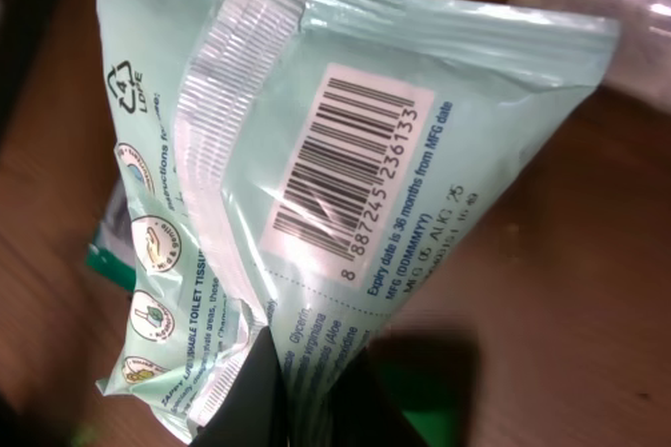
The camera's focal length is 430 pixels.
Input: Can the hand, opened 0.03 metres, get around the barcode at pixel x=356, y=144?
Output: yes
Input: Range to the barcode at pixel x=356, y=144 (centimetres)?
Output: Looks like 5.9 centimetres.
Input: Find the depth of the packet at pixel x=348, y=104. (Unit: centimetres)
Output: 5.9 centimetres or so.
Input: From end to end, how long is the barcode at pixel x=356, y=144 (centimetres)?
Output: 2.9 centimetres end to end.
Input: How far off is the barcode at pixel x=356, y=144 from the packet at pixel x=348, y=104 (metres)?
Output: Estimated: 0.006 metres.
